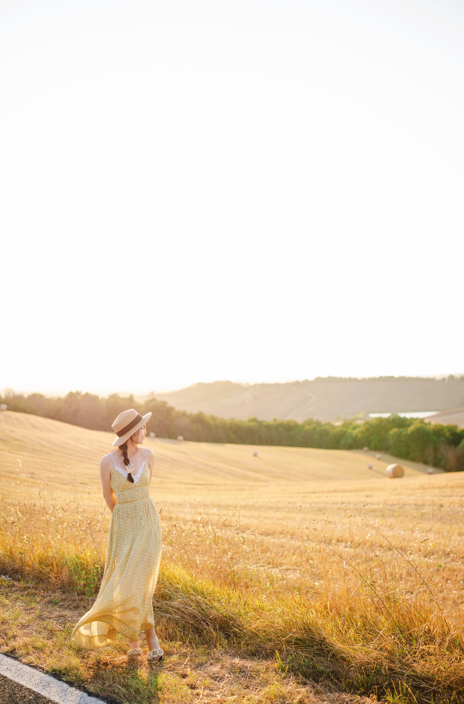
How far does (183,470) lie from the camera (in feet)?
108

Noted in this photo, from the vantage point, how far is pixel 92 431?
1647 inches

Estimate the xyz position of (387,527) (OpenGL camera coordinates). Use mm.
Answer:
(4409, -4958, -12109)

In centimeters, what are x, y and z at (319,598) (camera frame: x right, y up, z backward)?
(85, -239, -416)

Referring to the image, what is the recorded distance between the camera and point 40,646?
3.58m

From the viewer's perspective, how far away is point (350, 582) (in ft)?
14.6

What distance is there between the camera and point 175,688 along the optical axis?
10.3ft

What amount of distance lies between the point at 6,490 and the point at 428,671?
24.3ft

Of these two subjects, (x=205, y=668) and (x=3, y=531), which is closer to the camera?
(x=205, y=668)

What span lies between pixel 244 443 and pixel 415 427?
23.1m

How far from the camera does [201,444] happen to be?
157 ft

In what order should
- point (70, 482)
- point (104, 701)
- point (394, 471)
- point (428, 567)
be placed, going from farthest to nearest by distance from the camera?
point (394, 471)
point (70, 482)
point (428, 567)
point (104, 701)

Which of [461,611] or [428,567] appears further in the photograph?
[428,567]

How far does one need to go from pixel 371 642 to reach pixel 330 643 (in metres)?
0.32

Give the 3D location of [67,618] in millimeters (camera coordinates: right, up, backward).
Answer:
(-1585, -2566, -4125)

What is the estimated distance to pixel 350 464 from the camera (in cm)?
4853

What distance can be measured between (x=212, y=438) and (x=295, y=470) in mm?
17172

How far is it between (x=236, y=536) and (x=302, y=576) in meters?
1.72

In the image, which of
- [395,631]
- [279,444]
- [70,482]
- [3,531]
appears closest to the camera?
[395,631]

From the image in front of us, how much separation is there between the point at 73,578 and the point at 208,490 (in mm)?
21054

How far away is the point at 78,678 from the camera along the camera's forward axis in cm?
322

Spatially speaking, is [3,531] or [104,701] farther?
[3,531]

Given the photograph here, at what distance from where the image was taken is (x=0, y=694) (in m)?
2.99
